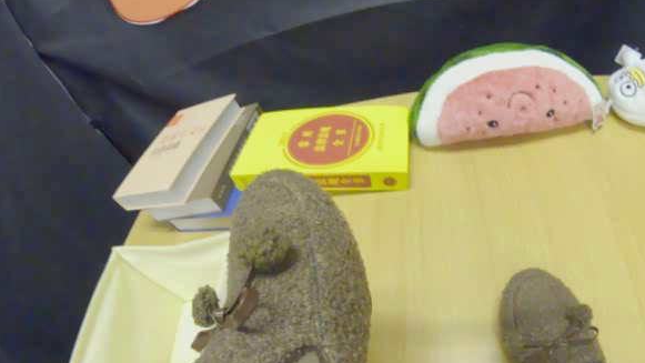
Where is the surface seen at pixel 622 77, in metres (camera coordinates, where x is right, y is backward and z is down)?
(0.477, -0.408, -0.223)

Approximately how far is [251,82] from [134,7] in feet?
1.353

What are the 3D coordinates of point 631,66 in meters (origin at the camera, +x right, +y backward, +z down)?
(0.502, -0.400, -0.253)

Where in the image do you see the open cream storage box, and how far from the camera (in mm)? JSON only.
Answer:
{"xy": [126, 351], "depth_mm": 332}

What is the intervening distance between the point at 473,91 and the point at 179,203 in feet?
1.567

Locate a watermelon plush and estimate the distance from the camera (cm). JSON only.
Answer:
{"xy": [507, 98], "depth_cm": 44.8}

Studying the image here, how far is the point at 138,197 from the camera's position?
538 millimetres

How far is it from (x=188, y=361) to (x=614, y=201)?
607mm

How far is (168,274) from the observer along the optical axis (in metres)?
0.365

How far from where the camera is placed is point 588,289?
0.290m

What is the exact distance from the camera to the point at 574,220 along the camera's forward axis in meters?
0.365

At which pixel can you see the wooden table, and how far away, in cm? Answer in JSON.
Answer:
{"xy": [643, 240], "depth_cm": 30.0}

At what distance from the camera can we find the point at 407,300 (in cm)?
36.6

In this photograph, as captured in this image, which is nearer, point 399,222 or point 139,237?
point 399,222

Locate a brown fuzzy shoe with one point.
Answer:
(292,283)

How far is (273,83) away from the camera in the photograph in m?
0.839

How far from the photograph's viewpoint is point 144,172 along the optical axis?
0.584 m

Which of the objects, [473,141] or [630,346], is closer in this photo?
[630,346]

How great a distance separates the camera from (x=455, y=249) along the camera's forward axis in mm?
400

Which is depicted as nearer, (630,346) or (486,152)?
(630,346)

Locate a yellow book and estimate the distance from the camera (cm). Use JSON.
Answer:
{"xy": [325, 147], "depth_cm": 54.7}

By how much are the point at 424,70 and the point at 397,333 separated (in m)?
0.645
